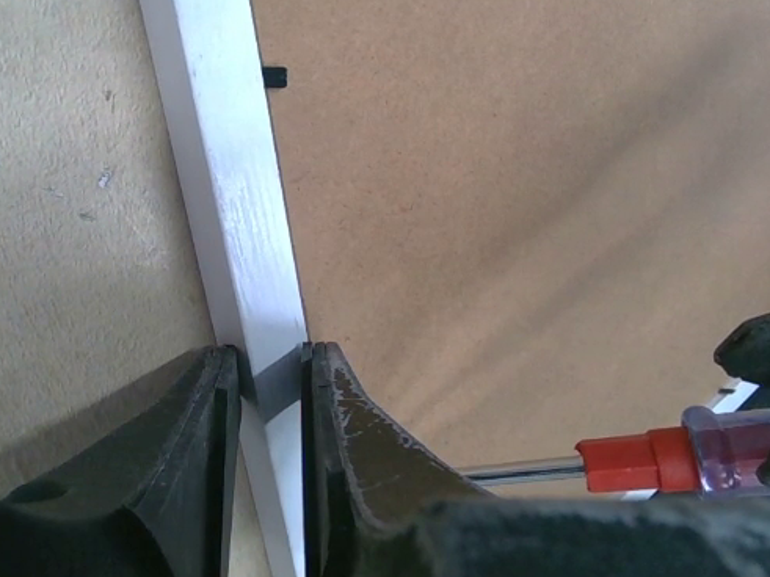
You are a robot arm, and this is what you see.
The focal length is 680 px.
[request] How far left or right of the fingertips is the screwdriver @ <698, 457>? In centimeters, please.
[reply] 8.6 cm to the right.
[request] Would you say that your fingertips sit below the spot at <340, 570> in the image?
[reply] No.
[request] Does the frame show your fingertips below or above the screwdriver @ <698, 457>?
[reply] Above.
